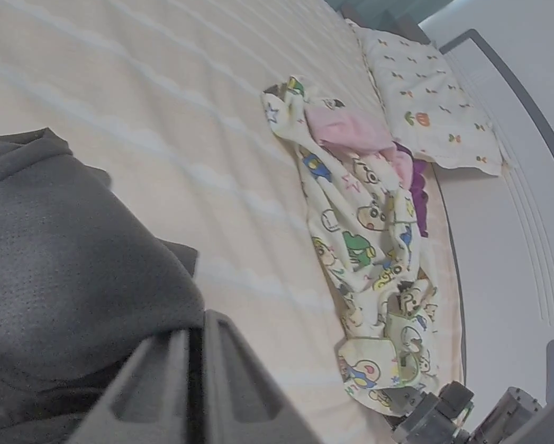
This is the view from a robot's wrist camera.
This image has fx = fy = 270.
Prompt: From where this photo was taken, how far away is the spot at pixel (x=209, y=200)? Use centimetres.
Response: Approximately 22.3 centimetres.

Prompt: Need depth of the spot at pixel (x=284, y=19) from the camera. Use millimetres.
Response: The spot at pixel (x=284, y=19) sits about 506 millimetres away.

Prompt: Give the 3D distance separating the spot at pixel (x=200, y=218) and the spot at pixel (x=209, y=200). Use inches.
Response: My estimate is 0.8 inches.

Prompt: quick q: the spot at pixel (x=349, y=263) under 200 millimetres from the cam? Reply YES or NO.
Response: NO.

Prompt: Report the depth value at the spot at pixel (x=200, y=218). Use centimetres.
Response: Approximately 21.2 centimetres.

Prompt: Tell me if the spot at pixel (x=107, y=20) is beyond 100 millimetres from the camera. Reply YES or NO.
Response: YES.

